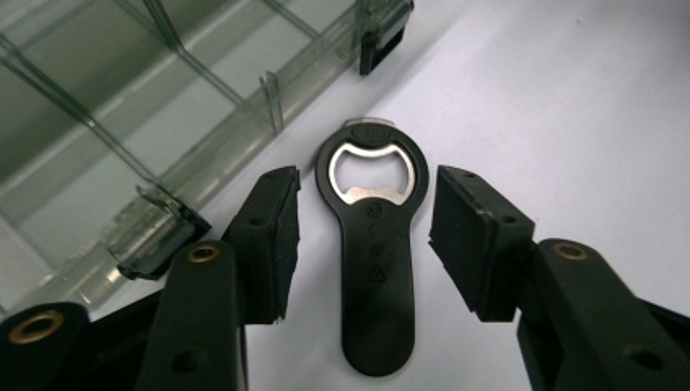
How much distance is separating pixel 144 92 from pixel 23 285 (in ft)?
0.28

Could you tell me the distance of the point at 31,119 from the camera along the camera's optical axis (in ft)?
0.47

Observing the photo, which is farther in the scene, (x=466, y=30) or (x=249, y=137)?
(x=466, y=30)

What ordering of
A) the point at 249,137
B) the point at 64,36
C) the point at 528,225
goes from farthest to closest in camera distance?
the point at 64,36 → the point at 249,137 → the point at 528,225

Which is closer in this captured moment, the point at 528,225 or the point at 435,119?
the point at 528,225

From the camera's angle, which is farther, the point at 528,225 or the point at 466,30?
the point at 466,30

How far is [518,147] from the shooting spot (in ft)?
0.52

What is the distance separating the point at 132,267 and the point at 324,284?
0.06 metres

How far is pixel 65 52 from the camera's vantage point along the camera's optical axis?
0.15 m

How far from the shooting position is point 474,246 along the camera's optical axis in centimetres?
8.0

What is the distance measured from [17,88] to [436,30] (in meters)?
0.19

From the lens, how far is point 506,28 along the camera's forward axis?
6.98 inches

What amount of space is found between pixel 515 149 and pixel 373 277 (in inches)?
3.51

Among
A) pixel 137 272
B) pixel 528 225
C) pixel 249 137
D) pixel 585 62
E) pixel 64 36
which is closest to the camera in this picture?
pixel 528 225

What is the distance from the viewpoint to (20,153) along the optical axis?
0.13m

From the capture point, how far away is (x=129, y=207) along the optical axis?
0.10 metres

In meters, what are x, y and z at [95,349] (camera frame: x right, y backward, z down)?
(-0.043, -0.061, 0.027)

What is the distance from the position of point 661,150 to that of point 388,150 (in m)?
0.13

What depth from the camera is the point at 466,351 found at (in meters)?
0.13

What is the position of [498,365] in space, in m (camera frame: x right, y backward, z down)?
(0.057, -0.129, 0.063)

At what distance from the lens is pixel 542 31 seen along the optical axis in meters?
0.18

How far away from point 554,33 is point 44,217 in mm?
243

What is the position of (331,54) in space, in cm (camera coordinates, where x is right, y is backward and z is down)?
(-0.4, -13.0, -5.2)
